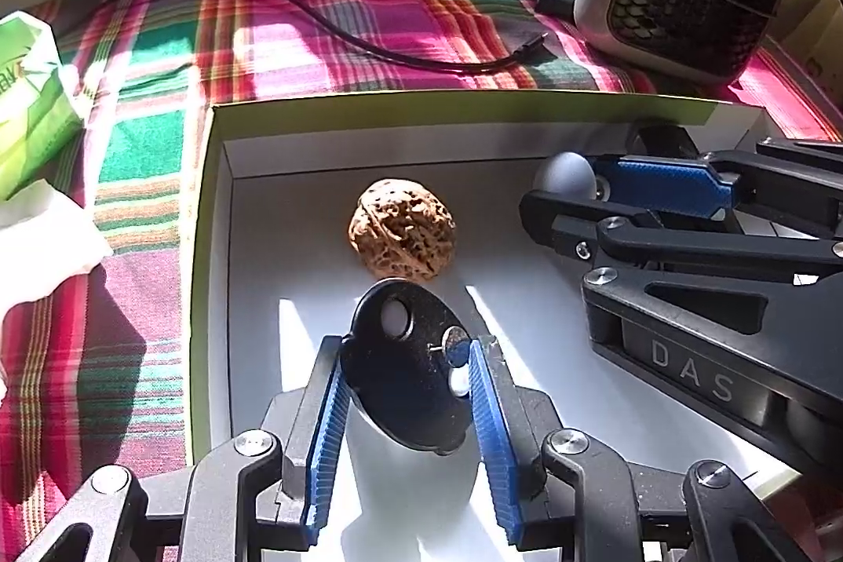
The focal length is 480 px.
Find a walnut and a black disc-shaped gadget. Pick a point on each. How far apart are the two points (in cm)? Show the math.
Walnut: pixel (401, 229), depth ≈ 13.3 cm
Black disc-shaped gadget: pixel (392, 360), depth ≈ 10.8 cm
Gap across the image ≈ 3.0 cm
Depth gap = 13.3 - 10.8 = 2.5 cm
Straight-line distance = √(gap across the image² + depth gap²) = √(3.0² + 2.5²) = 3.9 cm
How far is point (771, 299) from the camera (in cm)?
6.6
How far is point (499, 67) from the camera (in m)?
0.225
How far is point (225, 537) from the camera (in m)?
0.054
